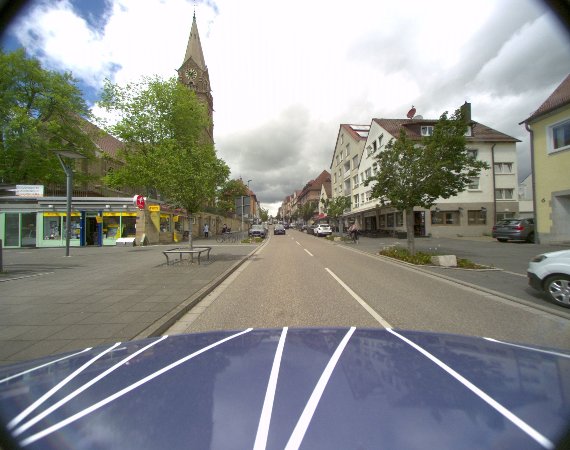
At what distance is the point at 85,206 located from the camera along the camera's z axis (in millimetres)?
14681

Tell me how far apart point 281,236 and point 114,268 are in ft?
68.4

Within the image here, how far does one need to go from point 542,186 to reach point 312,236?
1974 cm

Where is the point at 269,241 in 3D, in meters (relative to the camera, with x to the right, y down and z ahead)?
(-1.69, 1.50, 20.56)

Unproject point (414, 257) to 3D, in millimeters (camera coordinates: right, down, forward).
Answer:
(5430, 1268, 8465)

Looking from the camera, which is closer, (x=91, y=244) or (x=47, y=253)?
(x=47, y=253)

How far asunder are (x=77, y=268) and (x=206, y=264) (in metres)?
4.59

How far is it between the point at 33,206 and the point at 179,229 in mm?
9585

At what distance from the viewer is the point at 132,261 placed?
9.27m

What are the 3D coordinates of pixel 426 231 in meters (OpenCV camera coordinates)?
(12.54, 0.33, 17.88)

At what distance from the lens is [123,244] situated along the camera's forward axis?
571 inches

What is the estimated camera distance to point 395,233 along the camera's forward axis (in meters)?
19.6

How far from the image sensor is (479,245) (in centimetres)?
1275

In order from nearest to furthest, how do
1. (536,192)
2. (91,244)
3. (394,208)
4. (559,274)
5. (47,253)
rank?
(559,274) < (394,208) < (536,192) < (47,253) < (91,244)

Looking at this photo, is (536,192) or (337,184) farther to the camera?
(337,184)

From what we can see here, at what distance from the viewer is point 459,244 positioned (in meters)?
13.4

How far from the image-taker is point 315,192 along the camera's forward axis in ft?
172

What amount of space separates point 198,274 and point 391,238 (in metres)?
18.0

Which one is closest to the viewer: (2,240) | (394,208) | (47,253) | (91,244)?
(394,208)

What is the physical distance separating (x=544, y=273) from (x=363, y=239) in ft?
53.9

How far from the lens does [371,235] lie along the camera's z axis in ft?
79.7

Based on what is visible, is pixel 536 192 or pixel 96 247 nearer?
pixel 536 192

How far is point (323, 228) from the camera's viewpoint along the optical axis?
24.7 metres
